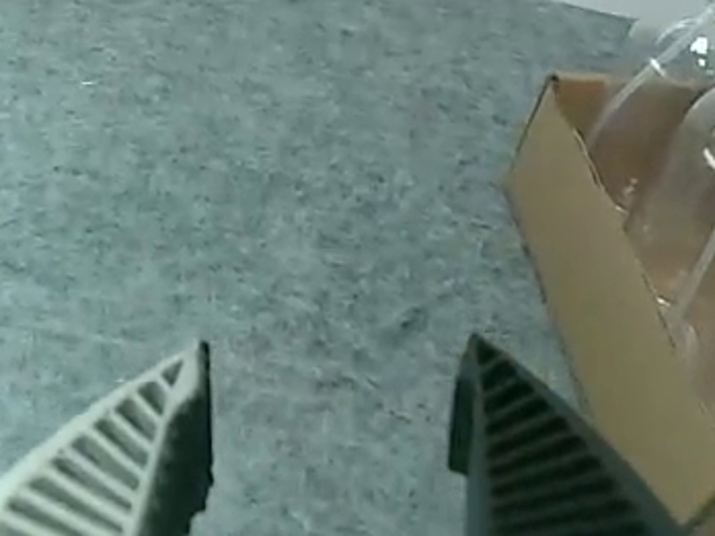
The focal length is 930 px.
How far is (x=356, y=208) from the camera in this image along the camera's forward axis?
1.083 ft

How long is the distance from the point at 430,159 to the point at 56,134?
5.52 inches

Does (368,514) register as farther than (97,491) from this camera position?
Yes

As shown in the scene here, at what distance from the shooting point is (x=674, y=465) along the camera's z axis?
239 mm

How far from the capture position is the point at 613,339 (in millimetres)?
273

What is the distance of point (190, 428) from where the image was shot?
0.382ft

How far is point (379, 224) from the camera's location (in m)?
0.327

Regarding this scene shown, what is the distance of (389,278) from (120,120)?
0.119 meters

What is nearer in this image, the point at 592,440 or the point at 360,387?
the point at 592,440

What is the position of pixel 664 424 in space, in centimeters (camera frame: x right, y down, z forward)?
(7.8, 4.0, 24.4)

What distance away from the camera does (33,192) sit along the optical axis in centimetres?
30.6

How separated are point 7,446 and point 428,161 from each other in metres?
0.189

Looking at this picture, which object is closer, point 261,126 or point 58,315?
point 58,315

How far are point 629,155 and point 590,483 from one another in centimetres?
21.6

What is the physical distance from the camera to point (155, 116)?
1.133 ft

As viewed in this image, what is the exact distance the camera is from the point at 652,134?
291 mm

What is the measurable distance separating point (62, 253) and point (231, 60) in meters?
0.129

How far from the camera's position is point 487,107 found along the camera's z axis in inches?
15.36

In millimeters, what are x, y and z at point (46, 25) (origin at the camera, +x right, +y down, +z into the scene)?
(-128, -100, 373)

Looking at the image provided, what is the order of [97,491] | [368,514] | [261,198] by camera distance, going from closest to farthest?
[97,491]
[368,514]
[261,198]

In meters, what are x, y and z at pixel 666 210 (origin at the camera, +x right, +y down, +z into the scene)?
(0.087, -0.016, 0.266)

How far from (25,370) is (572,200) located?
175mm

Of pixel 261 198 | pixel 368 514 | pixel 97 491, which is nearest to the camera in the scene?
pixel 97 491
